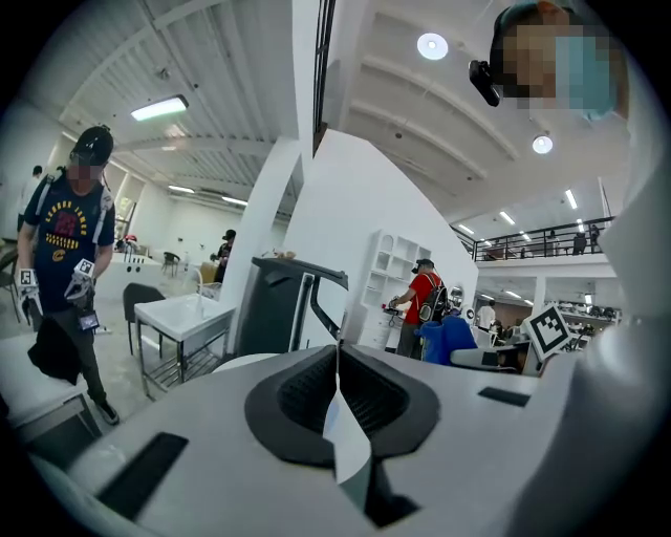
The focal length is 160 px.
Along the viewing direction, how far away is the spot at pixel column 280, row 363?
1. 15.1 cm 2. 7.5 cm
2
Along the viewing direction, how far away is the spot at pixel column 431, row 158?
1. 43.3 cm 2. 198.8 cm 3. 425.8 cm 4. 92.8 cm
3
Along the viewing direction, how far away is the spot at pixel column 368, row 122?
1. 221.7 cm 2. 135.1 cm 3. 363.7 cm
3
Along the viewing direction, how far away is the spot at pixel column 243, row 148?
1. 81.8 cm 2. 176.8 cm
2
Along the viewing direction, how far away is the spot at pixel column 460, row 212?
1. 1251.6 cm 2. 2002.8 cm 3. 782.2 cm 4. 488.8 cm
4
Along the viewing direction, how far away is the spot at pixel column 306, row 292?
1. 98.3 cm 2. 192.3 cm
1
